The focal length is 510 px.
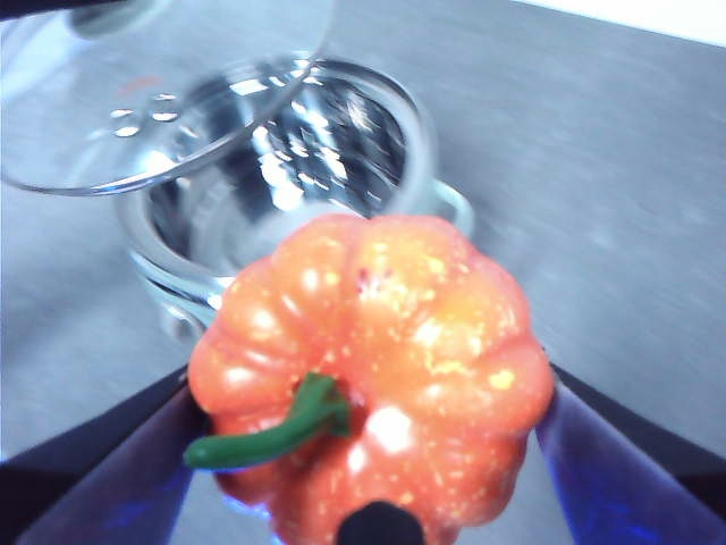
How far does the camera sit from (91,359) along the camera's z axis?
0.457m

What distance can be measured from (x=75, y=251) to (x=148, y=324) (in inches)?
5.42

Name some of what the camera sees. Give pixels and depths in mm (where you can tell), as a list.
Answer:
- raised lid [137,101]
- orange pumpkin [387,342]: 88 mm

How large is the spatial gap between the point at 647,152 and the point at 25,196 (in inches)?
26.93

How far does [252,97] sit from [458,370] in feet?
1.356

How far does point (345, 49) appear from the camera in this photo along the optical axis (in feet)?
2.287

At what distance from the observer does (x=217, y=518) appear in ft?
0.172

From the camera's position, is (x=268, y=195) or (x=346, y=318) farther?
(x=268, y=195)

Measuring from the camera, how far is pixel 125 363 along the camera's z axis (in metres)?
0.450

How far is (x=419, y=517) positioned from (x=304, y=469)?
0.019 metres

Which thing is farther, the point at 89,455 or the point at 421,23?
the point at 421,23

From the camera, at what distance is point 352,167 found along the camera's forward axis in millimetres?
474

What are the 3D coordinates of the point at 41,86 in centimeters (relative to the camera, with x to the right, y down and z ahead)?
(-46.7, -26.0, 72.2)

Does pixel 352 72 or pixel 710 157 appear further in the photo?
pixel 710 157

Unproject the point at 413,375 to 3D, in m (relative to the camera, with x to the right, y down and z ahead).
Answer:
(0.007, 0.018, 0.086)

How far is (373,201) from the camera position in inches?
18.84

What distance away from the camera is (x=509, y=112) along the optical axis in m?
0.586

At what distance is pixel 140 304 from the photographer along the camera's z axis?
0.486 meters
